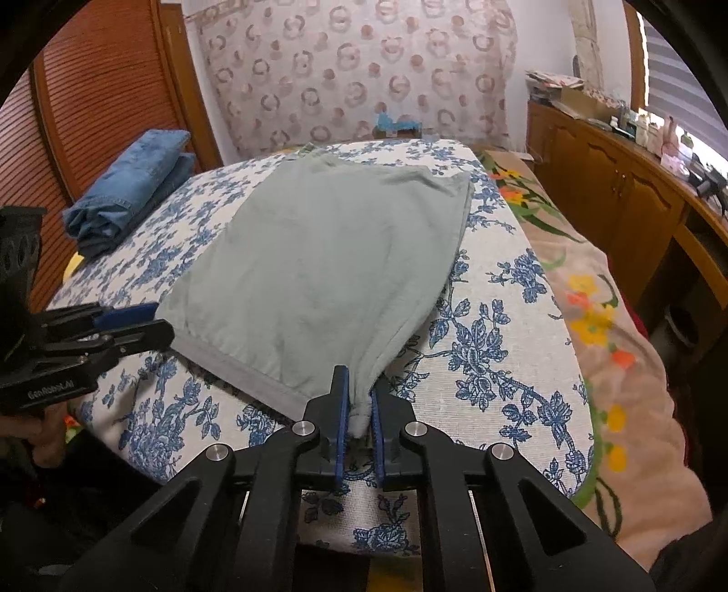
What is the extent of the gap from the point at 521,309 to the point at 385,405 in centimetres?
10.8

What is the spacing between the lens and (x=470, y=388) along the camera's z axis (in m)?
0.12

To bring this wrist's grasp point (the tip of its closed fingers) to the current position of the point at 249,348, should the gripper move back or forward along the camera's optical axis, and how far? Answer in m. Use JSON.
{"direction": "forward", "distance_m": 0.021}

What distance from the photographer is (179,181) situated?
1.418 feet

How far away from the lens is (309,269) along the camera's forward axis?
186mm

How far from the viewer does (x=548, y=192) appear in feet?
4.75

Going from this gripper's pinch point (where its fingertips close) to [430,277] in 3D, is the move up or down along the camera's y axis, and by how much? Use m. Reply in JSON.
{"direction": "up", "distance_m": 0.051}

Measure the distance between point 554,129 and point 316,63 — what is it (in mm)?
1648

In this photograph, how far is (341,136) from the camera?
73.17 inches

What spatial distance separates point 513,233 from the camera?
0.20 metres

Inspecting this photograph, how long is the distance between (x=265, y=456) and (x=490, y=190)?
0.952 feet

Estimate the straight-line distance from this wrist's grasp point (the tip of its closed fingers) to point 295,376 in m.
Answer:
0.03

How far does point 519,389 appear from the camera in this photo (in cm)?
11.6

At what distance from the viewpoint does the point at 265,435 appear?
11.9 cm

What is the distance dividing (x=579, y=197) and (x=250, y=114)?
2339 millimetres

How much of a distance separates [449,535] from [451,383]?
3.57 inches

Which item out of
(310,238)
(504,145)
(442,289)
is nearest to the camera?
(442,289)

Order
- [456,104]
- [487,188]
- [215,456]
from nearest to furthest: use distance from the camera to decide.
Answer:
[215,456], [487,188], [456,104]

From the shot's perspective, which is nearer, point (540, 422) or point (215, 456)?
point (215, 456)

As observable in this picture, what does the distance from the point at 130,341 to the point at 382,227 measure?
0.647 ft

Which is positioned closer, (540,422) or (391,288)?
(540,422)

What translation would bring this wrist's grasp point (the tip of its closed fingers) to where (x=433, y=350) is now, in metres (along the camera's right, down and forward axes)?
(0.038, -0.011, 0.010)

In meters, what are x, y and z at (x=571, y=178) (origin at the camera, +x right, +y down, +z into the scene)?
(1.205, -0.694, 1.113)

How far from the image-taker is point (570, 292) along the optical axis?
0.46 metres

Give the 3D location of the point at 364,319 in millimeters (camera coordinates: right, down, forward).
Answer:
(4, 9, 152)

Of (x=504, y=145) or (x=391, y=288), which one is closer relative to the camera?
(x=391, y=288)

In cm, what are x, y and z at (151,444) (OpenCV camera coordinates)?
(-12.0, 8.3, 11.5)
